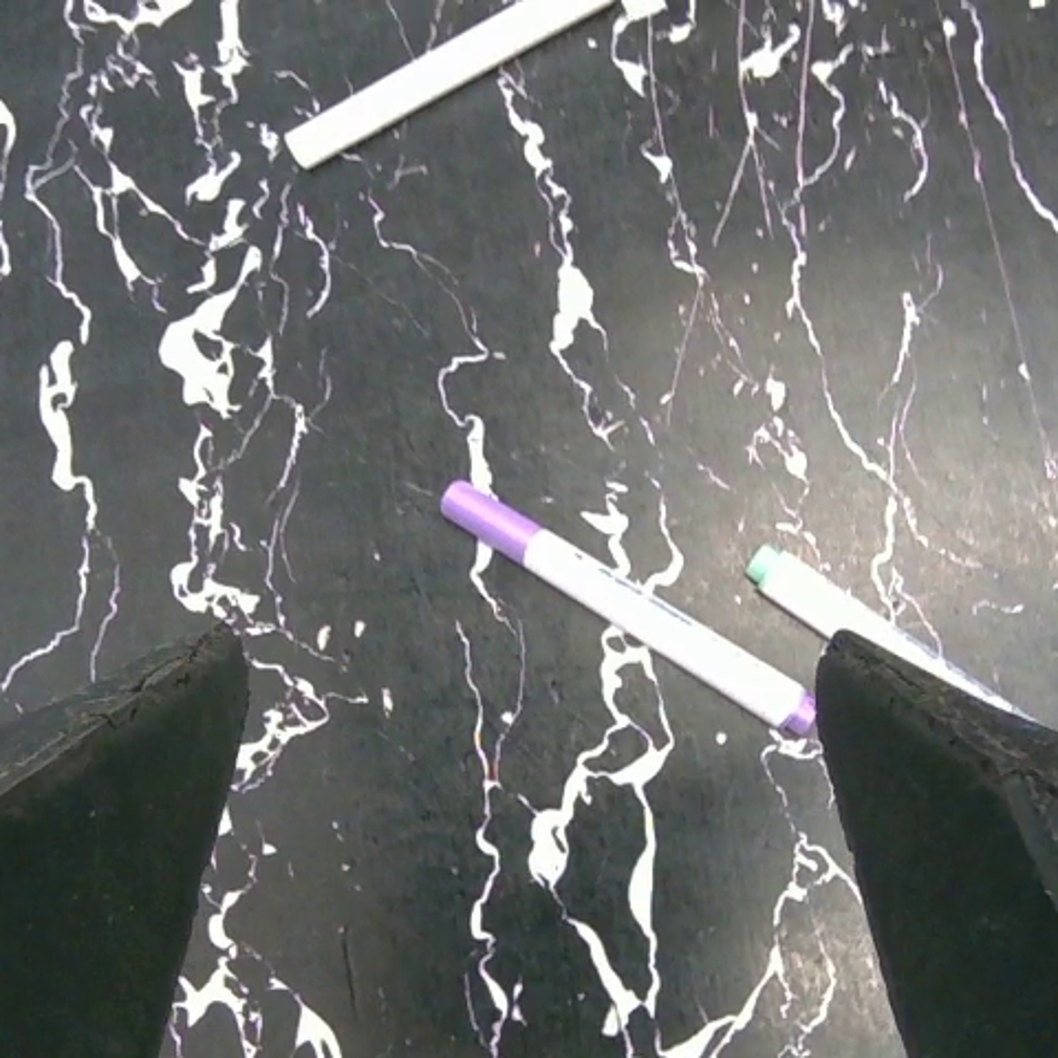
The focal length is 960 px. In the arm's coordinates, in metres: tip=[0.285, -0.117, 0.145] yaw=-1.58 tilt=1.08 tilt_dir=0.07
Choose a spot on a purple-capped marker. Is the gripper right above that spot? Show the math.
Purple-capped marker: at (653, 622)
Going straight down, the gripper lands at: (605, 688)
Gap right in the picture ≈ 0.015 m
Gap up in the picture ≈ 0.017 m
Picture right, in the arm's axes = (cos(yaw), sin(yaw)) = (cos(-1.58), sin(-1.58)) = (-0.009, -1.000)
Picture up, in the arm's axes = (-sin(yaw), cos(yaw)) = (1.000, -0.009)
Move = gap right × picture right + gap up × picture up = 0.015 × (-0.009, -1.000) + 0.017 × (1.000, -0.009) = (0.017, -0.015) m
Target = tip + move = (0.285, -0.117) + (0.017, -0.015) = (0.302, -0.132) m
Distance to move = √(0.017² + (-0.015)²) = 0.023 m
Lined up (within 0.02 m)? 0.023 ≥ 0.02, so no
